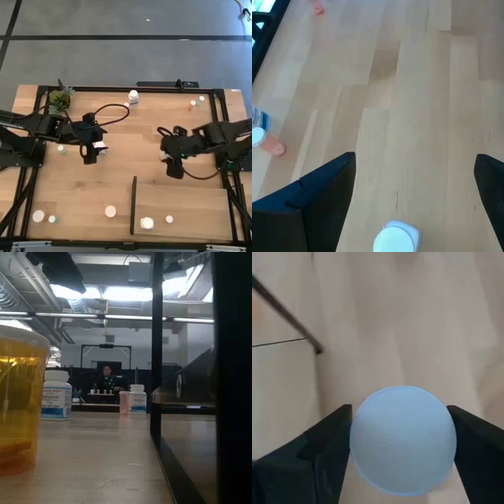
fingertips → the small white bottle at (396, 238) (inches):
6
